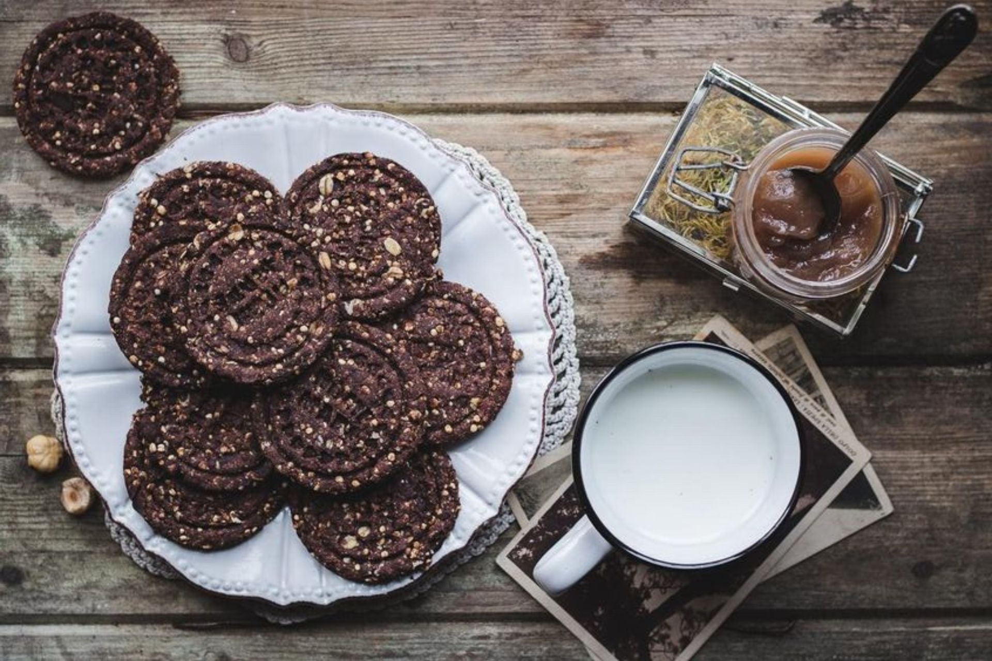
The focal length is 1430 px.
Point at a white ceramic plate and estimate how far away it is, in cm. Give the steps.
Position in the image: (463, 263)
Edges: (71, 446), (523, 235)
Span in pixels = sqrt((523 - 71)^2 + (446 - 235)^2) = 499 px
Real span: about 20.2 cm
Distance from the camera = focal length * real span / span in pixels = 1430 * 20.2 / 499 = 57.9 cm
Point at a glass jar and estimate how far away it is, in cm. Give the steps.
Position in the image: (763, 261)
Edges: (737, 263), (890, 175)
Span in pixels = sqrt((890 - 737)^2 + (263 - 175)^2) = 177 px
Real span: about 6.9 cm
Distance from the camera = focal length * real span / span in pixels = 1430 * 6.9 / 177 = 55.7 cm
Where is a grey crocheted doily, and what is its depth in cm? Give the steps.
Position in the image: (552, 418)
Edges: (246, 600), (568, 291)
Span in pixels = sqrt((568 - 246)^2 + (600 - 291)^2) = 446 px
Real span: about 19.0 cm
Distance from the camera = focal length * real span / span in pixels = 1430 * 19.0 / 446 = 60.9 cm
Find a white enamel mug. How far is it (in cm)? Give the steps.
Position in the image: (679, 462)
Edges: (536, 580), (778, 381)
Span in pixels = sqrt((778 - 536)^2 + (580 - 381)^2) = 313 px
Real span: about 12.7 cm
Distance from the camera = focal length * real span / span in pixels = 1430 * 12.7 / 313 = 58.0 cm
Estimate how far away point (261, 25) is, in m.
0.625
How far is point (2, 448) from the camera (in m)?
0.619
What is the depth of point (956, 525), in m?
0.633
